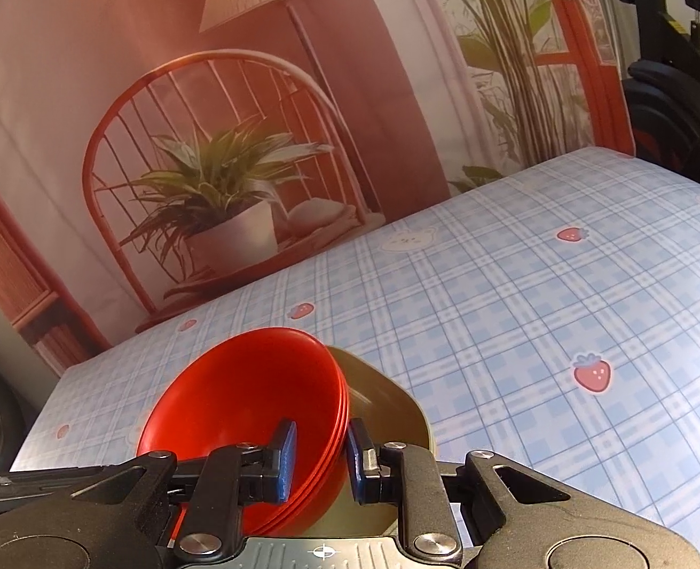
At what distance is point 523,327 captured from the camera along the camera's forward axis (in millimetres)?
260

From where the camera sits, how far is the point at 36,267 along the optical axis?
54.4 cm

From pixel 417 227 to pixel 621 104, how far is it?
0.480 metres

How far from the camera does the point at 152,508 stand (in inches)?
2.43

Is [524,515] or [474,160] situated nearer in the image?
[524,515]

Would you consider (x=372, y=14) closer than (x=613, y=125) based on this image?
Yes

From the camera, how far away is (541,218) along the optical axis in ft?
1.178

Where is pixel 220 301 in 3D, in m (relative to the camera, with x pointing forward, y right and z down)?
(0.506, -0.169, 0.020)

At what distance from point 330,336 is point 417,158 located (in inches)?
13.76

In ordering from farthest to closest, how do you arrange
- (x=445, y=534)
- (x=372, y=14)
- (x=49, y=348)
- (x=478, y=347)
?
1. (x=49, y=348)
2. (x=372, y=14)
3. (x=478, y=347)
4. (x=445, y=534)

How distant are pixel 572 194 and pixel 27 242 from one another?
2.622 ft

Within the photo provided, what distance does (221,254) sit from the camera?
0.594m

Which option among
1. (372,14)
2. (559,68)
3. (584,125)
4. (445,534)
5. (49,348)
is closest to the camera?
(445,534)

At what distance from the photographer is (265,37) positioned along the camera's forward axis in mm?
450

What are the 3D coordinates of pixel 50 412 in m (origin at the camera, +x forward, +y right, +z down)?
(0.455, -0.452, 0.180)

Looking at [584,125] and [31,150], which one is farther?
[584,125]

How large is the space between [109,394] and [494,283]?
450 millimetres

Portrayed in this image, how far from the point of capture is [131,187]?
1.708ft

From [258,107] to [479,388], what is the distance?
0.454m

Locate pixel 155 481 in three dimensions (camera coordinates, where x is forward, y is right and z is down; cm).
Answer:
(6.9, -4.1, 4.0)

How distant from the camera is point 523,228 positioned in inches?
14.05

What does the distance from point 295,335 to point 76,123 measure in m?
0.539

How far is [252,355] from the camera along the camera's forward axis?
187 millimetres
